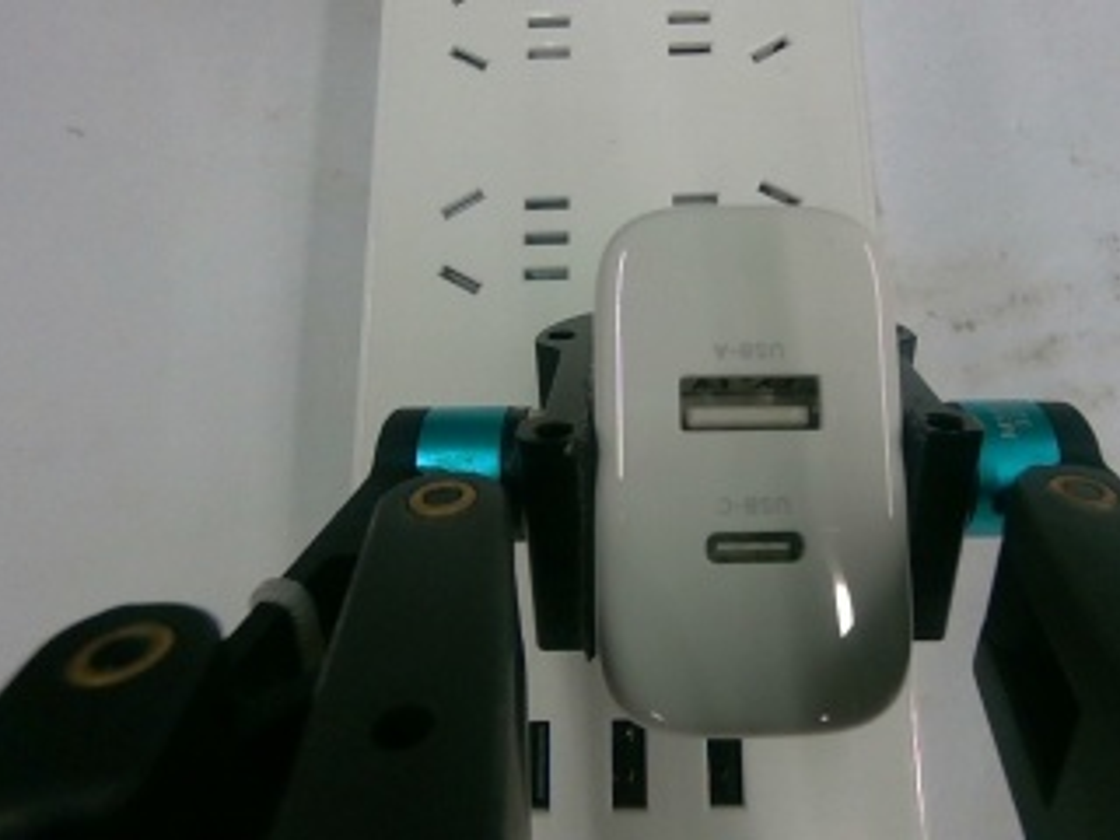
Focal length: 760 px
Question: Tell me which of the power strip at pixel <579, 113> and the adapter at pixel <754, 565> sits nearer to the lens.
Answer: adapter

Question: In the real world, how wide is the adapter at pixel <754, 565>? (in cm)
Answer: 3

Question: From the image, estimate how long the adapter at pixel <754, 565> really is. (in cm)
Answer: 6

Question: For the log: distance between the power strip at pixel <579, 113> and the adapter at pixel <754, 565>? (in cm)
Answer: 9

